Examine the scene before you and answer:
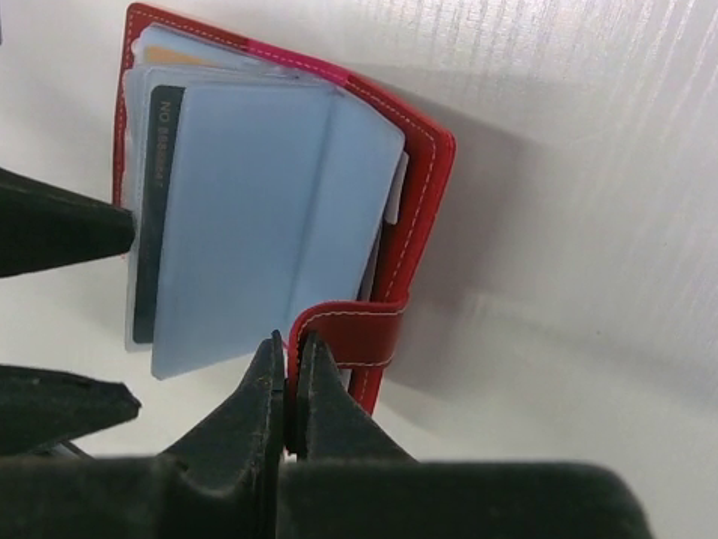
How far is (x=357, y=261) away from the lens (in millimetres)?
169

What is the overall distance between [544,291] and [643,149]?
0.046 m

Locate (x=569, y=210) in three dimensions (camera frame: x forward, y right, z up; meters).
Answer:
(0.165, 0.057, 0.016)

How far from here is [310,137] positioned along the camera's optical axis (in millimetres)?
170

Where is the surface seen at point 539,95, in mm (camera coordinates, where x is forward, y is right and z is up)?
(160, 48, 46)

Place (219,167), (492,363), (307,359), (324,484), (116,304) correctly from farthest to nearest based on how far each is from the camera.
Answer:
(116,304) > (492,363) > (219,167) > (307,359) > (324,484)

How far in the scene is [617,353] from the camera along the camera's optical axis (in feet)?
0.558

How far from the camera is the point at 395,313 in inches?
5.99

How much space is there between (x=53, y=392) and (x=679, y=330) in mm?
160

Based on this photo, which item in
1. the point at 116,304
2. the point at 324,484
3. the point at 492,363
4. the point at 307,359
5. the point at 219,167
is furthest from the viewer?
the point at 116,304

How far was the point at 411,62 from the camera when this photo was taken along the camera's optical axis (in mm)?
174

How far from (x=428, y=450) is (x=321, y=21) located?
14.8 centimetres

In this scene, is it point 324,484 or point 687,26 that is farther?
point 687,26

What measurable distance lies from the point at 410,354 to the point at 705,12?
0.408ft

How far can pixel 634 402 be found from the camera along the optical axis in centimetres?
17.2

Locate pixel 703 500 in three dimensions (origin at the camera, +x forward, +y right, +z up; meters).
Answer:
(0.171, 0.097, -0.065)

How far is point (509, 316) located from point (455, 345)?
2.1cm

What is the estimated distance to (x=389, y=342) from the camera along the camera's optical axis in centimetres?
15.6

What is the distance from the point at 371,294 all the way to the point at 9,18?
0.207 metres

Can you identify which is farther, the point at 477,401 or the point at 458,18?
the point at 477,401

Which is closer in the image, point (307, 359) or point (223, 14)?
point (307, 359)

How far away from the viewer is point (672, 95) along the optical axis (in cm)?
14.7

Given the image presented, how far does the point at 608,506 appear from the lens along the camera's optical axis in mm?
33
